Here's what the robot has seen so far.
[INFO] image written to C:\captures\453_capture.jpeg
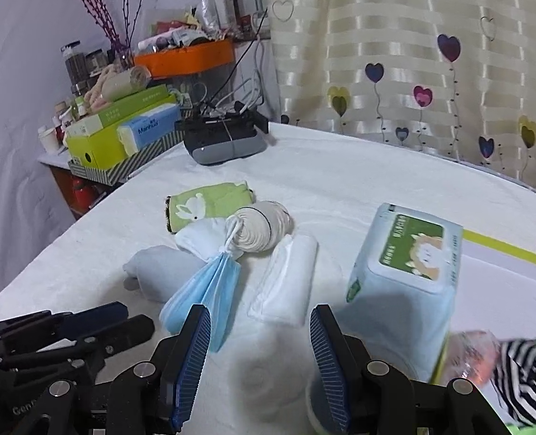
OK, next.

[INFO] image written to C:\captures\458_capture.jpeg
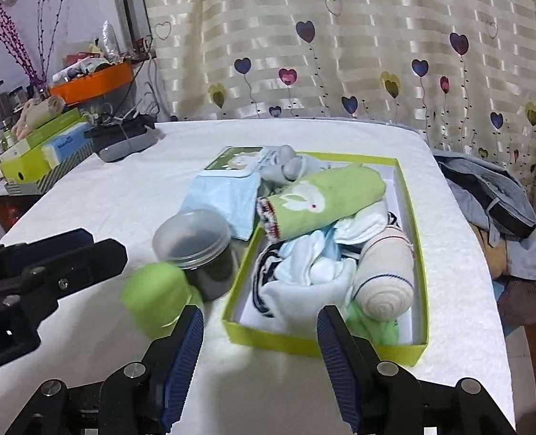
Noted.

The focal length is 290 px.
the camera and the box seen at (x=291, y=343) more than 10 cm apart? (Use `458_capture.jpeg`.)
yes
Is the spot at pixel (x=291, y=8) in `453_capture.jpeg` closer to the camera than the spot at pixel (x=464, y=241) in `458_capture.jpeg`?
no
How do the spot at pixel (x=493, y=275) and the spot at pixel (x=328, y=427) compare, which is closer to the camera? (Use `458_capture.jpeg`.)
the spot at pixel (x=328, y=427)
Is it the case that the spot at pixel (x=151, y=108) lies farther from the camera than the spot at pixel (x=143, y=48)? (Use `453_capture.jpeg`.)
no
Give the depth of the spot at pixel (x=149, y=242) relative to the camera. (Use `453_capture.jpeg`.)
35.6 cm
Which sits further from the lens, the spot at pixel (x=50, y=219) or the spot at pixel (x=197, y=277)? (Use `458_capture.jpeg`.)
the spot at pixel (x=50, y=219)
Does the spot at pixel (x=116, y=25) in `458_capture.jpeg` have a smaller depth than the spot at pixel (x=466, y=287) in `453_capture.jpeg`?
no
